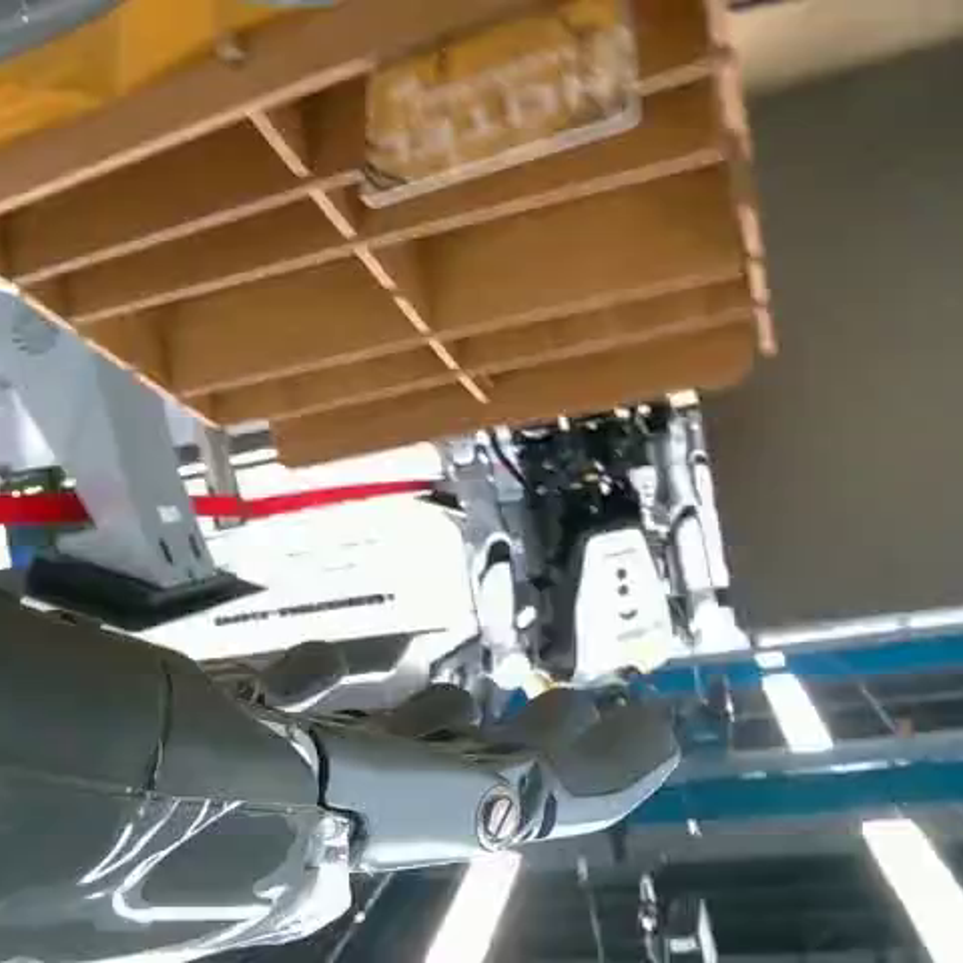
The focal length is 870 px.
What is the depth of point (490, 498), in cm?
218.4
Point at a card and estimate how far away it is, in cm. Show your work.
Position in the image: (502, 95)
Edges: (363, 136), (637, 52)
Span in the image = sqrt((637 - 363)**2 + (136 - 52)**2) = 287 px
Real span ~ 5.5 cm
Distance from the camera = focal length * real span / span in the image = 870 * 5.5 / 287 = 16.7 cm
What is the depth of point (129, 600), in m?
1.421
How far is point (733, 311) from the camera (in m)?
0.275
